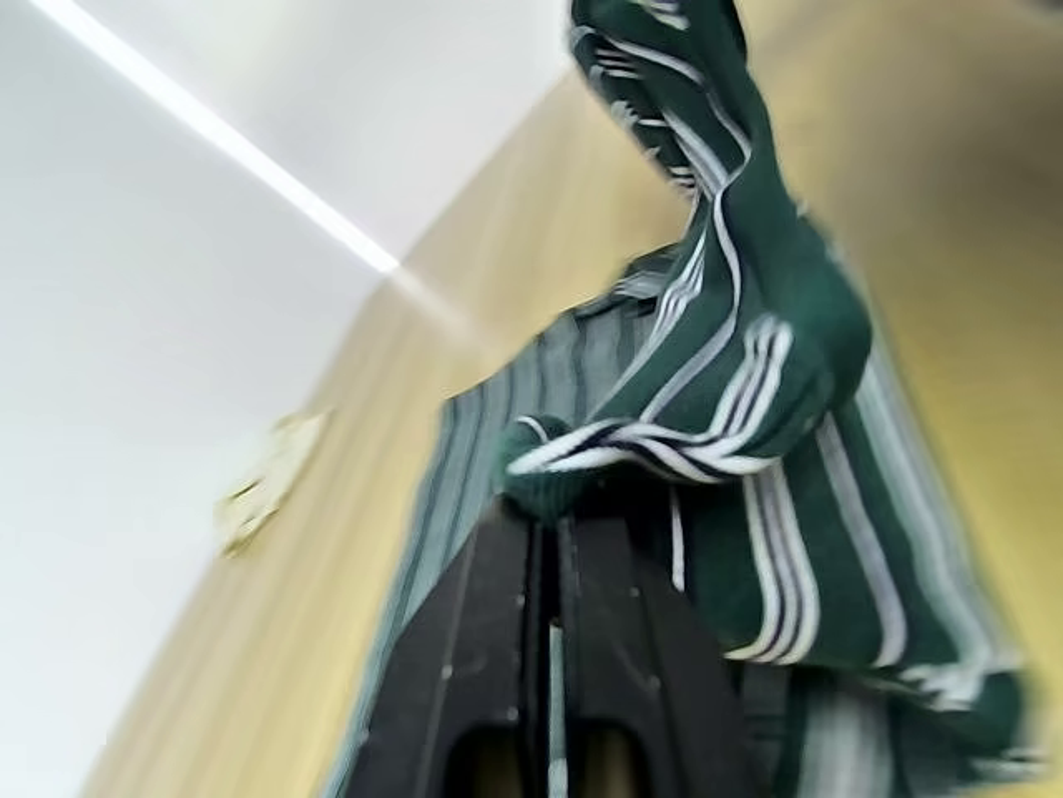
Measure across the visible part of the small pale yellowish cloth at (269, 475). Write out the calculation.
Actual size: about 21.2 cm
Edge pixels: (221, 542), (315, 414)
Size in pixels = sqrt((315 - 221)^2 + (542 - 414)^2) = 159 px
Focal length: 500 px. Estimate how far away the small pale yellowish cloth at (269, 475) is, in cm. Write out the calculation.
Distance from the camera = focal length * actual size / size in pixels = 500 * 21.2 / 159 = 66.7 cm
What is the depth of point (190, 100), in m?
0.84
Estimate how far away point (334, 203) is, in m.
0.95
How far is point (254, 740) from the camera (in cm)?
33.9
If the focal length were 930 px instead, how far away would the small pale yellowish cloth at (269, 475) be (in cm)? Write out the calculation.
Distance from the camera = focal length * actual size / size in pixels = 930 * 21.2 / 159 = 124.0 cm
